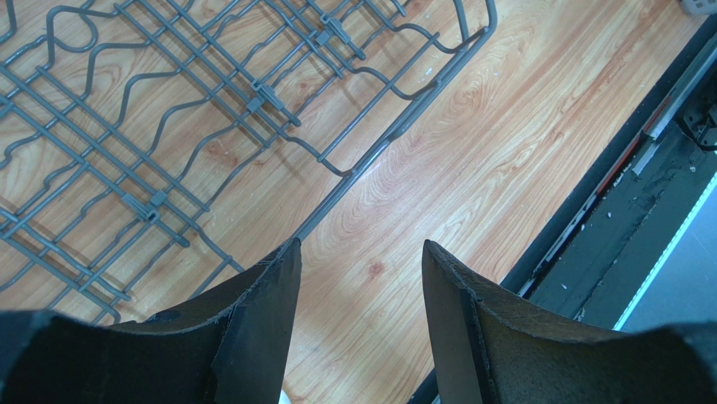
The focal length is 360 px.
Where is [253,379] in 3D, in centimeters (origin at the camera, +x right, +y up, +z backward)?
(-2.5, -4.0, -8.3)

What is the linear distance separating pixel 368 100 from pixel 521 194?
0.642ft

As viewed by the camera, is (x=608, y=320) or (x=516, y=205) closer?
(x=516, y=205)

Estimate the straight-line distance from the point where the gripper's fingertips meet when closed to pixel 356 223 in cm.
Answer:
18.5

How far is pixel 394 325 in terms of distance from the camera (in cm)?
34.7

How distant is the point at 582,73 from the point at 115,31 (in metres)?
0.467

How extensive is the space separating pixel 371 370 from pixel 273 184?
19.3cm

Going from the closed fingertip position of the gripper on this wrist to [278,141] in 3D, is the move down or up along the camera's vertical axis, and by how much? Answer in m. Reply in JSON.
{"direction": "up", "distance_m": 0.074}

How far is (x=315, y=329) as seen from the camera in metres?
0.322

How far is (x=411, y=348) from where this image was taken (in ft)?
1.157

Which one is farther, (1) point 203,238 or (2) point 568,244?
(2) point 568,244

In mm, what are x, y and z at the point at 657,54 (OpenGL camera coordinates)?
(373, 191, -457)

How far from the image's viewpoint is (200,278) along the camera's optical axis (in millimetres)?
292

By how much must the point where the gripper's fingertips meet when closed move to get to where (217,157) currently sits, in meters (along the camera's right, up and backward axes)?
(-0.119, 0.058, -0.146)

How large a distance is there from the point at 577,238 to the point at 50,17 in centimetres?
52.5

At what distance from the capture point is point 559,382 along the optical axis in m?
0.053

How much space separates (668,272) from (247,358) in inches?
22.12

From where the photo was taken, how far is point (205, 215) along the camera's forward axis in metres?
0.294

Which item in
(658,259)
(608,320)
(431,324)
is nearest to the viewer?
(431,324)

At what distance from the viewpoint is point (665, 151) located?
0.460 metres

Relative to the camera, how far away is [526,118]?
0.394 metres

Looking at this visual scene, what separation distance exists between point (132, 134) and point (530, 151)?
37.8 centimetres

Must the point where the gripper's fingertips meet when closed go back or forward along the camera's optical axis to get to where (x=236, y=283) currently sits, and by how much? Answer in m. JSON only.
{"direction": "back", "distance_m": 0.053}

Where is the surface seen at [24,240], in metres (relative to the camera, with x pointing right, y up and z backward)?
(-0.240, -0.025, -0.255)

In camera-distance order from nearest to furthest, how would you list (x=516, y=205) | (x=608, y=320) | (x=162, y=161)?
(x=162, y=161) → (x=516, y=205) → (x=608, y=320)

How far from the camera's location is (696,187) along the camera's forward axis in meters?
0.473

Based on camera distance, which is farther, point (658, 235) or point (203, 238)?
point (658, 235)
